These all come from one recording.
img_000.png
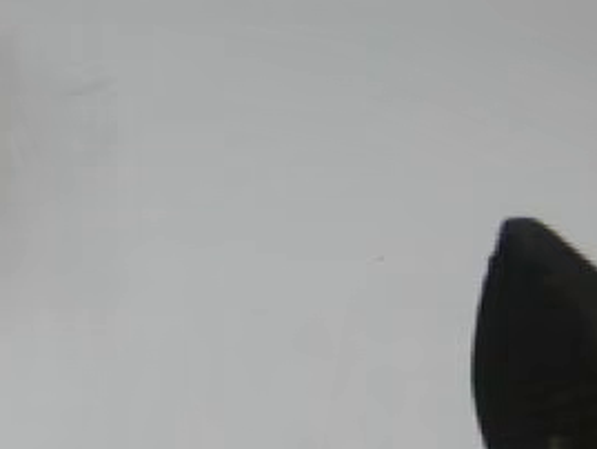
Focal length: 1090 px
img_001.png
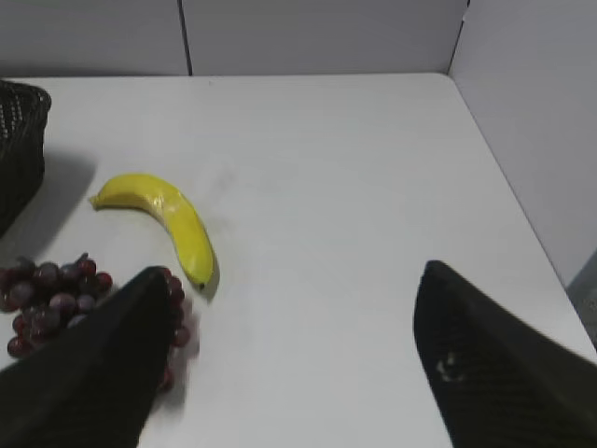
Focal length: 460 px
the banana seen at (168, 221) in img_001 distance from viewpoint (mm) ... 477
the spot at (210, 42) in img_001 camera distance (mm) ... 706
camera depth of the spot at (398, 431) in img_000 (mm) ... 364
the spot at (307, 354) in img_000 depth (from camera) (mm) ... 375
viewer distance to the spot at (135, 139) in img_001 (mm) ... 634
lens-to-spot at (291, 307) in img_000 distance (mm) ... 383
